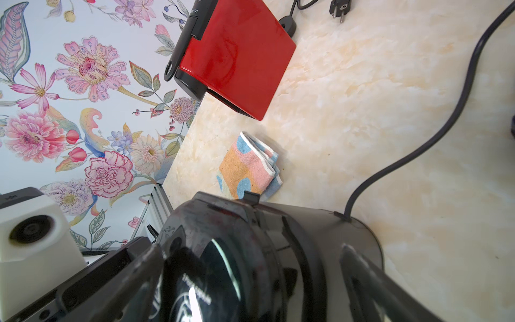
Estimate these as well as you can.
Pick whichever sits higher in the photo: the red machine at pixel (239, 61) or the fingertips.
In the photo, the red machine at pixel (239, 61) appears higher than the fingertips.
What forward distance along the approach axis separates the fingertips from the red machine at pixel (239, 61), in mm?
Around 319 millimeters to go.
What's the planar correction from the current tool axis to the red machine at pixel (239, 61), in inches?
Go 1.0 inches to the left and 3.2 inches up.
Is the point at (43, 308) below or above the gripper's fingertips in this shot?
In the shot, the point at (43, 308) is below the gripper's fingertips.
